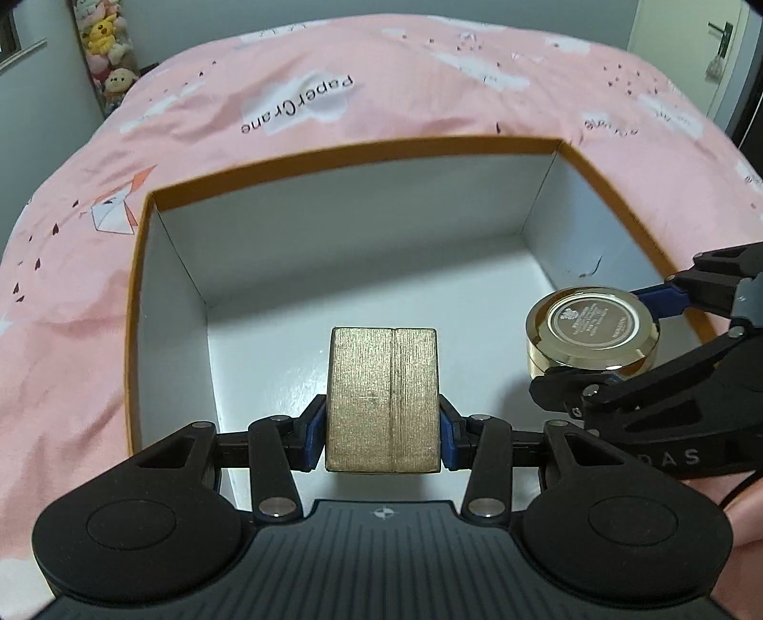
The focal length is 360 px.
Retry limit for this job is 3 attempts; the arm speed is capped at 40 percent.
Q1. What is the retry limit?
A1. The retry limit is 3 attempts.

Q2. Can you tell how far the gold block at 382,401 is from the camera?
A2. 124 mm

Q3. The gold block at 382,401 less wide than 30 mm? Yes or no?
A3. no

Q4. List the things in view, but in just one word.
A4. Box

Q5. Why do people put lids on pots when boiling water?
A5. A lid traps heat, so the water boils faster.

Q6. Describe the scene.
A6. An open box with a white inside and a brown rim sits on a pink patterned cover. A black gripper in front has a gold block between its blue pads, and another at the right has a round gold lidded container. Soft toys and a pale door are in the background.

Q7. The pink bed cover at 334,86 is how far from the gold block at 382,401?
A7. 451 mm

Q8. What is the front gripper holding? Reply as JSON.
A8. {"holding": "gold block"}

